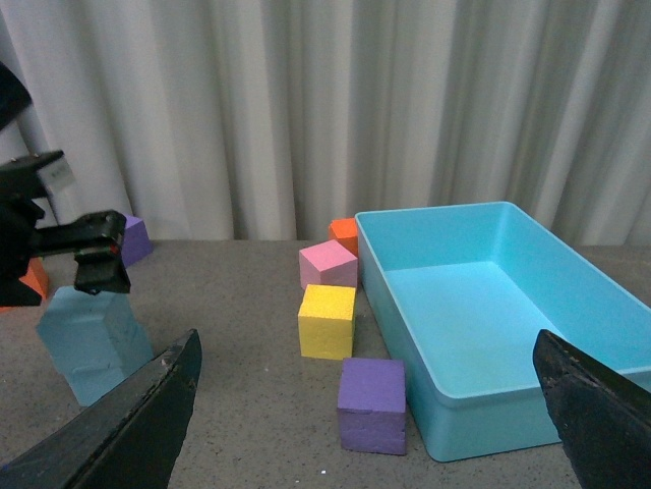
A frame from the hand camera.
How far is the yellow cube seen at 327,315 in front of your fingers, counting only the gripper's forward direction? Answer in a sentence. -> The axial distance from the jaws to the yellow cube seen at 327,315 is 25.6 centimetres.
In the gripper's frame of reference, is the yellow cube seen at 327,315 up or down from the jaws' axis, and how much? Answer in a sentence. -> The TCP, moving up or down in gripper coordinates to center on the yellow cube seen at 327,315, needs to go 20.1 centimetres down.
